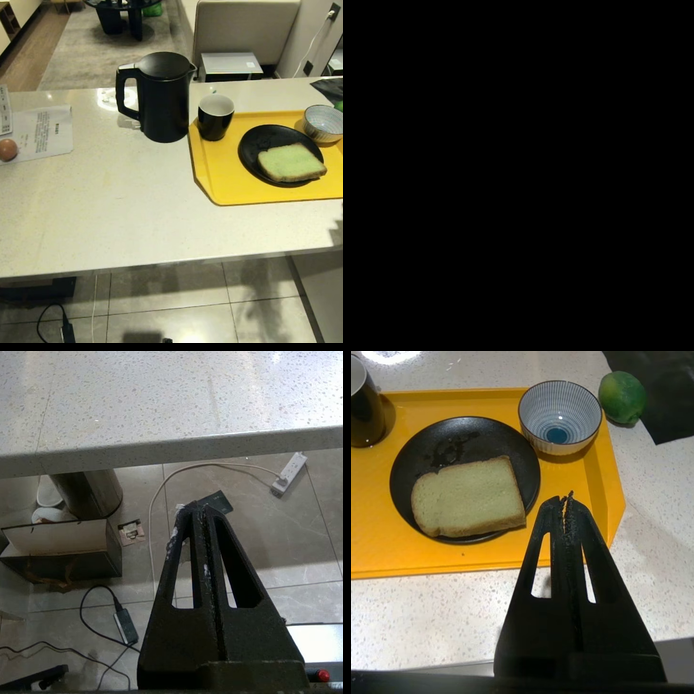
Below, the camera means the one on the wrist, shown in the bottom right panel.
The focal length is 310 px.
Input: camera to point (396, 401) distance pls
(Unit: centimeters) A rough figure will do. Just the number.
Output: 48
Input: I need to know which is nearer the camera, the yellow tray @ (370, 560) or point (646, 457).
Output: yellow tray @ (370, 560)
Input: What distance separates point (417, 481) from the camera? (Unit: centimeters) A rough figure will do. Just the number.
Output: 40
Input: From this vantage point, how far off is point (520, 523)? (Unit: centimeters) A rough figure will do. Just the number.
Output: 38
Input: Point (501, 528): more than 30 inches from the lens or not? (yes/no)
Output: no
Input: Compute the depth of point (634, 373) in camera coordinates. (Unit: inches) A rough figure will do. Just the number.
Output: 21
